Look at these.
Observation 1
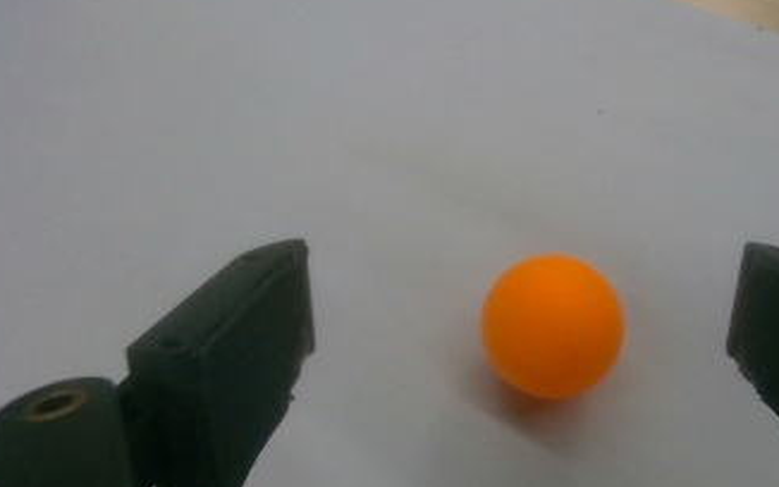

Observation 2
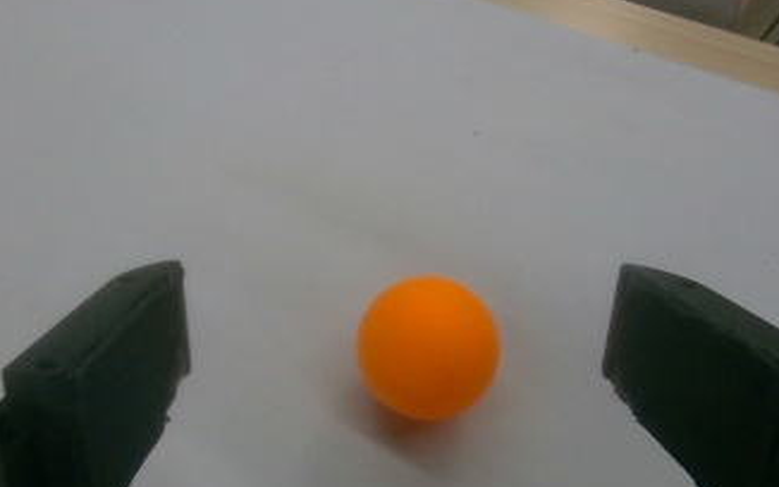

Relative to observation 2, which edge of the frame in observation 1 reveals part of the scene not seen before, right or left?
Left.
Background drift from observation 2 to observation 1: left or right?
Right.
